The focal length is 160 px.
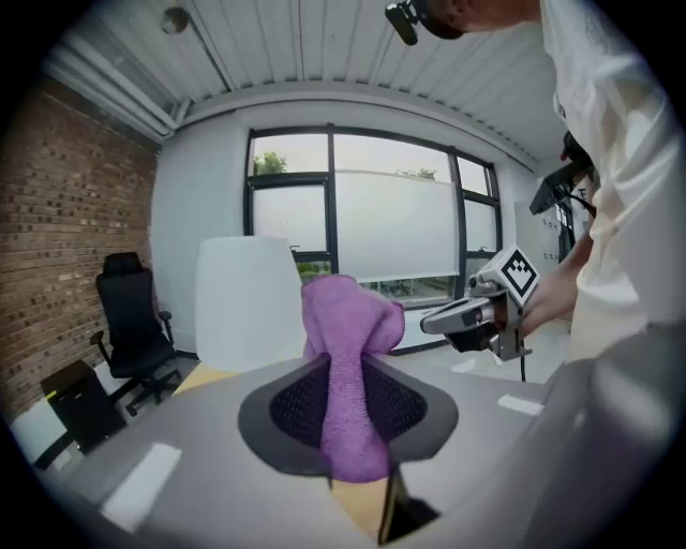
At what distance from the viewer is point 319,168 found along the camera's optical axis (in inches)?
62.20

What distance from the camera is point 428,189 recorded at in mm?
1722

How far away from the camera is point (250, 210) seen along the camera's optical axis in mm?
1487

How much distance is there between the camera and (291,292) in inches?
9.14

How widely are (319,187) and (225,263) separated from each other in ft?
5.511

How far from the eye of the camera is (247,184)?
4.703 ft

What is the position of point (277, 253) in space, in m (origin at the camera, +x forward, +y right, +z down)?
(0.225, -0.094, -0.029)

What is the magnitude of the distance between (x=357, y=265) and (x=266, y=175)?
4.510 feet

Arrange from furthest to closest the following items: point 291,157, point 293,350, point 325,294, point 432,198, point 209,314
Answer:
point 432,198
point 291,157
point 293,350
point 209,314
point 325,294

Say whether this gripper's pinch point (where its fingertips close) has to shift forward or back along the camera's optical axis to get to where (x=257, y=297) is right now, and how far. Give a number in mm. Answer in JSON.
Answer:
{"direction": "forward", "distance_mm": 77}

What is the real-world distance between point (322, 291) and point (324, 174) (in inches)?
69.15

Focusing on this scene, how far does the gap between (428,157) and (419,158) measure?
5.80 inches

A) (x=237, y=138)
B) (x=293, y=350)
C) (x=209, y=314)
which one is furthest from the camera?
(x=237, y=138)

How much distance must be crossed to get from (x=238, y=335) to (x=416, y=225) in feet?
6.511

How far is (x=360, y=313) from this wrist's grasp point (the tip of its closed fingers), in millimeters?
25

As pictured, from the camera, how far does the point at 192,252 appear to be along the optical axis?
3.978ft

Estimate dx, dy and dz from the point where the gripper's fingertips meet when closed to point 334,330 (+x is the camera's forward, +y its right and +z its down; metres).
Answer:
(0.000, -0.013, -0.013)

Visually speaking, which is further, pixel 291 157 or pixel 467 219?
pixel 467 219

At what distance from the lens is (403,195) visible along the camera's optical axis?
5.573 ft

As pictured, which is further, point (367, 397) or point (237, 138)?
point (237, 138)

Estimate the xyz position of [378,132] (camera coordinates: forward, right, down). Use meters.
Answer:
(1.557, 0.449, -1.710)

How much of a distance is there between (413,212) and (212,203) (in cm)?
210.6

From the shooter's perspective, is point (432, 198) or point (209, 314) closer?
point (209, 314)

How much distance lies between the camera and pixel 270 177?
145.6 centimetres

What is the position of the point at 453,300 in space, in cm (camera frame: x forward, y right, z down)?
(191.7, 152.1, 37.0)

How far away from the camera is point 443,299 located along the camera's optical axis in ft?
6.373

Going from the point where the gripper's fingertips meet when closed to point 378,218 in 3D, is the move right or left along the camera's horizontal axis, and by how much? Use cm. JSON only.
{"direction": "right", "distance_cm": 40.1}
